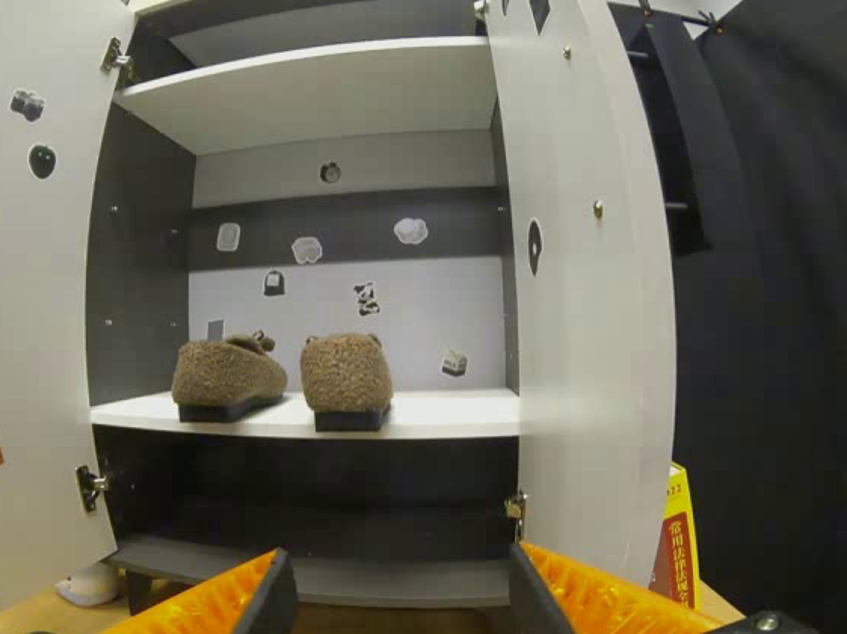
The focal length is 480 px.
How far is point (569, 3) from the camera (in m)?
0.182
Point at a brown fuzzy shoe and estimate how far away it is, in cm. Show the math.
Location: (346, 369)
Opposite edges: (302, 382), (390, 382)
Apparent span = 390 - 302 = 88 px
Physical span ≈ 7.3 cm
Depth = focal length × physical span / apparent span = 480 × 7.3 / 88 = 39.8 cm
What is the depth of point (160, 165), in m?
0.651
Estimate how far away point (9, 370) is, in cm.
34.8
